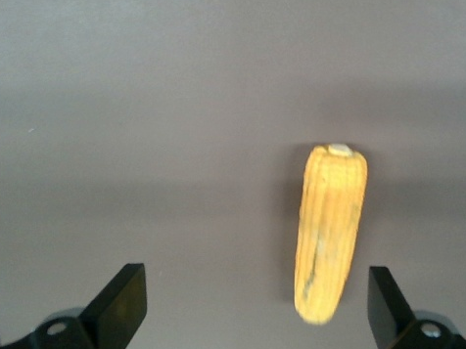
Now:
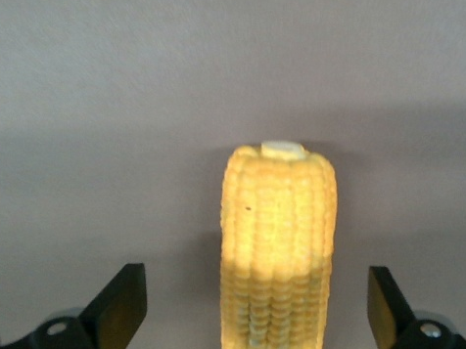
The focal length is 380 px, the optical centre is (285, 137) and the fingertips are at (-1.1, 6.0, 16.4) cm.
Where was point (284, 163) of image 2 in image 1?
[342, 158]
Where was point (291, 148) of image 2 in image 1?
[344, 148]
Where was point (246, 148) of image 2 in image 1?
[320, 147]
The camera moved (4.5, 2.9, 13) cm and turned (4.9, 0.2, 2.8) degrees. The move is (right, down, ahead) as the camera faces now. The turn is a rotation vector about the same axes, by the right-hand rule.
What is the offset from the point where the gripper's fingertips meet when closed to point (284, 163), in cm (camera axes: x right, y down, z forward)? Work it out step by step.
Same point in image 1: (342, 158)
Lens distortion: small
Corrected for the turn = (342, 158) rotated by (-4.9, -0.2, -2.8) degrees = (343, 188)
Shift in x = 343 - 284 = 59 px
Pixels from centre = 343 - 285 = 58 px
Depth = (focal length * move right - pixels from centre * move ahead) / shift = (380 * 4.5 - 58 * 13) / 59 = (1710 - 754) / 59 = 956 / 59 = 16.2 cm
Right of the camera = (x - centre x) * depth / focal length = (284 - 285) * 16.2 / 380 = 0.0 cm
Down from the camera = (y - centre y) * depth / focal length = (163 - 137) * 16.2 / 380 = 1.1 cm
From the fingertips = (right, down, depth) - fingertips = (0.0, 1.1, 16.2) - (-1.1, 6.0, 16.4) = (1.1, -4.9, -0.2) cm
If I closed now, would that point be between the fingertips? no
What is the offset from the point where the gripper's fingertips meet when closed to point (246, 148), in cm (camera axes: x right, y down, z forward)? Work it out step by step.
Same point in image 1: (320, 147)
Lens distortion: small
Corrected for the turn = (320, 147) rotated by (-4.9, -0.2, -2.8) degrees = (320, 178)
Shift in x = 320 - 246 = 74 px
Pixels from centre = 320 - 285 = 35 px
Depth = (focal length * move right - pixels from centre * move ahead) / shift = (380 * 4.5 - 35 * 13) / 74 = (1710 - 455) / 74 = 1255 / 74 = 17.0 cm
Right of the camera = (x - centre x) * depth / focal length = (246 - 285) * 17.0 / 380 = -1.7 cm
Down from the camera = (y - centre y) * depth / focal length = (148 - 137) * 17.0 / 380 = 0.5 cm
From the fingertips = (right, down, depth) - fingertips = (-1.7, 0.5, 17.0) - (-1.1, 6.0, 16.4) = (-0.6, -5.5, 0.6) cm
If I closed now, would that point be between the fingertips? no
